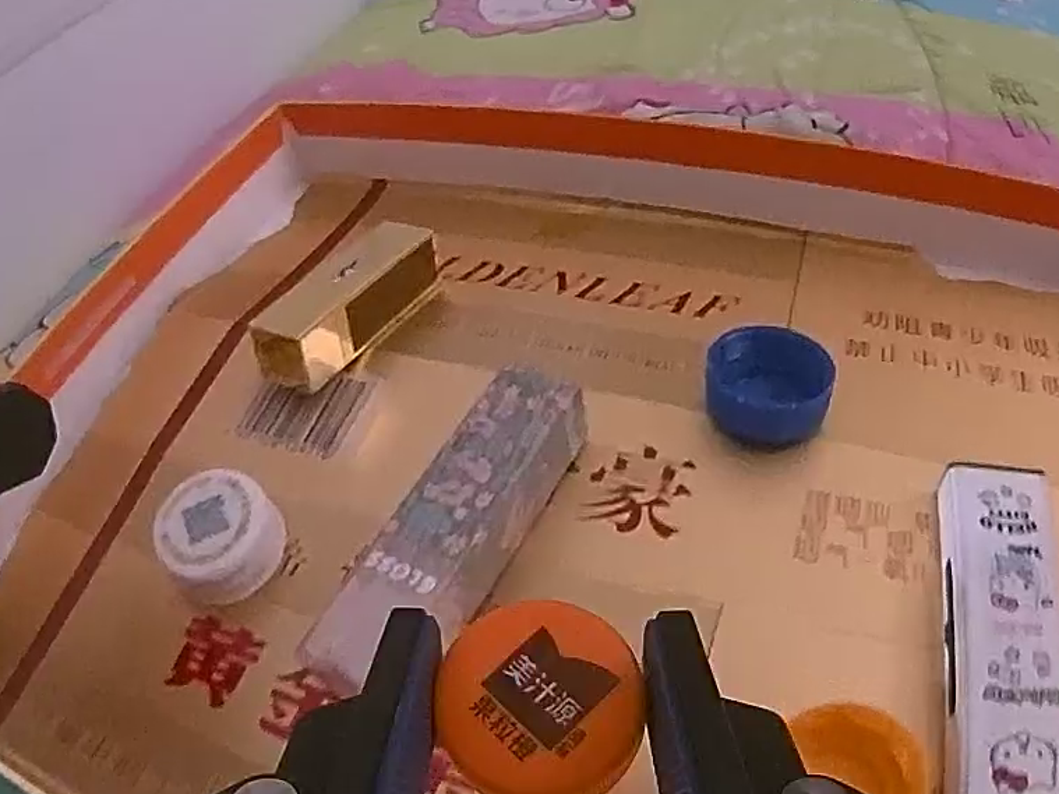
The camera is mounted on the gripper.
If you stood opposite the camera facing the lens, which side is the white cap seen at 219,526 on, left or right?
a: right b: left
a: right
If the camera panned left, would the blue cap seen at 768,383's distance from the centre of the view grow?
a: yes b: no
a: yes
